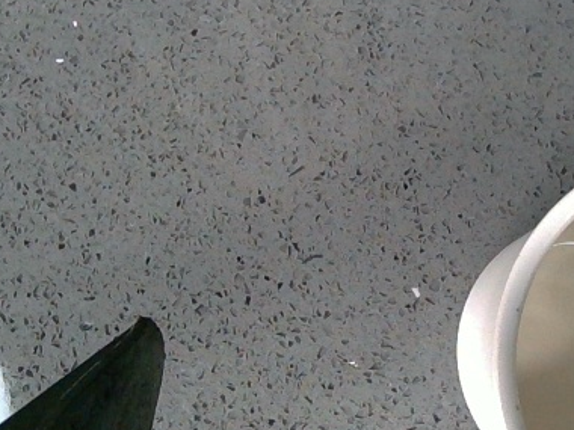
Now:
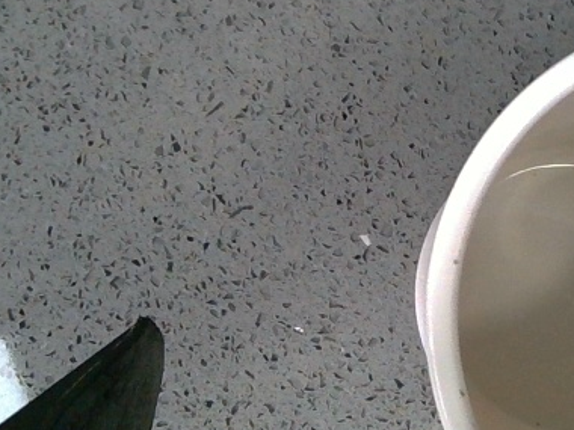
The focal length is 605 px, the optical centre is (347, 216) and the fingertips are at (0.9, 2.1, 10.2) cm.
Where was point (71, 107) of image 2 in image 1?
[176, 158]
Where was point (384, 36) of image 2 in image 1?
[443, 123]
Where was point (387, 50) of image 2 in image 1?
[445, 135]
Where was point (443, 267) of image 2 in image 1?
[508, 313]
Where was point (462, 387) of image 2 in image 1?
[518, 403]
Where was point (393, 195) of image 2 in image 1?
[442, 256]
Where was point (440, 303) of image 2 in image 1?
[505, 342]
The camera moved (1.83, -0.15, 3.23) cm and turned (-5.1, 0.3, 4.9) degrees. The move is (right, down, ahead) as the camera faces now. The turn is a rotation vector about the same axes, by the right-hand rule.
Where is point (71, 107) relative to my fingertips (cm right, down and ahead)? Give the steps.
Match in image 1: (176, 158)
Lens distortion: small
With the camera's turn undone = (176, 158) rotated by (5.1, -0.3, -4.9) degrees = (164, 118)
Parallax in x = 164 - 71 = 93 px
Pixels from centre = 164 - 347 = -183 px
Depth = (focal length * move right - pixels from centre * move ahead) / parallax = (605 * 1.83 - (-183) * 3.23) / 93 = (1107.15 - (-591.09)) / 93 = 1698.24 / 93 = 18.3 cm
Right of the camera = (x - centre x) * depth / focal length = (71 - 347) * 18.3 / 605 = -8.3 cm
Down from the camera = (y - centre y) * depth / focal length = (107 - 216) * 18.3 / 605 = -3.3 cm
Offset = (right, down, depth) - fingertips = (-8.3, -3.3, 18.3) - (0.9, 2.1, 10.2) = (-9.2, -5.4, 8.1) cm
Between the fingers? no
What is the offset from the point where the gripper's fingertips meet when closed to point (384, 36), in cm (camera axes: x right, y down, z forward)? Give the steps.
Match in image 1: (443, 123)
Lens distortion: small
With the camera's turn undone = (443, 123) rotated by (5.1, -0.3, -4.9) degrees = (431, 59)
Parallax in x = 431 - 384 = 47 px
Pixels from centre = 431 - 347 = 84 px
Depth = (focal length * move right - pixels from centre * move ahead) / parallax = (605 * 1.83 - 84 * 3.23) / 47 = (1107.15 - 271.32) / 47 = 835.83 / 47 = 17.8 cm
Right of the camera = (x - centre x) * depth / focal length = (384 - 347) * 17.8 / 605 = 1.1 cm
Down from the camera = (y - centre y) * depth / focal length = (36 - 216) * 17.8 / 605 = -5.3 cm
Offset = (right, down, depth) - fingertips = (1.1, -5.3, 17.8) - (0.9, 2.1, 10.2) = (0.2, -7.4, 7.6) cm
Between the fingers? no
